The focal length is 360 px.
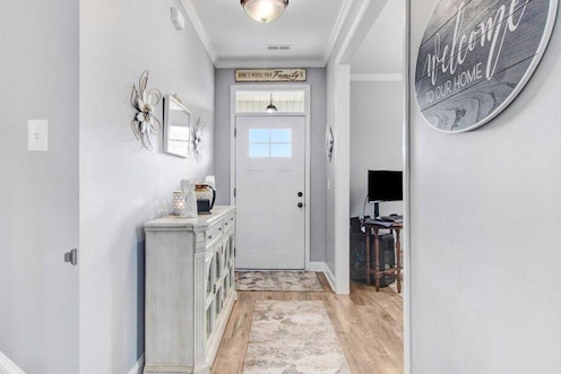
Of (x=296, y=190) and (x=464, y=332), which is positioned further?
(x=296, y=190)

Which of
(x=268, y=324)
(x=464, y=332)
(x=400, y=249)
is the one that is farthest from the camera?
(x=400, y=249)

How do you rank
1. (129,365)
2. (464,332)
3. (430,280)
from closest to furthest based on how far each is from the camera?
(464,332) < (430,280) < (129,365)

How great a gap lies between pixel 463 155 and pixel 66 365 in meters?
1.71

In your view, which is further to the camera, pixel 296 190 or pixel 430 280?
pixel 296 190

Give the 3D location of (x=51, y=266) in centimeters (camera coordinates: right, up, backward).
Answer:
(-92, -32, -140)

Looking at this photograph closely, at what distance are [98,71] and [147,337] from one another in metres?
1.41

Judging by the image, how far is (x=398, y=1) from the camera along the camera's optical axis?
2.83 m

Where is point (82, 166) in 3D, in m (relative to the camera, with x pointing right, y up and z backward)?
(-0.80, 0.08, -1.41)

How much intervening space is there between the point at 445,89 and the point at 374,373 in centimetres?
169

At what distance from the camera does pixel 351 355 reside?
93.9 inches

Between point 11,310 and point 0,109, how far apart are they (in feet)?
2.67

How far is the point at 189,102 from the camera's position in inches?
124

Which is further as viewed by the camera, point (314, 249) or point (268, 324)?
point (314, 249)

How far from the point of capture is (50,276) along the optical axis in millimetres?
1400

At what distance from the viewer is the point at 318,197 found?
465 cm

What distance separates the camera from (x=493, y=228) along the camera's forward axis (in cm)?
110

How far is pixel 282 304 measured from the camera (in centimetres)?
338

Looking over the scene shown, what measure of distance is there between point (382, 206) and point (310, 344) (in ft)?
8.18

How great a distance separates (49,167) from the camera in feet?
4.60

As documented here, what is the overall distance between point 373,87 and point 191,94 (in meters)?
2.48

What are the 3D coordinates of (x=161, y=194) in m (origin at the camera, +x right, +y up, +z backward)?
(-0.82, -0.06, -2.42)

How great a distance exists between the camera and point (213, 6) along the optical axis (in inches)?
122
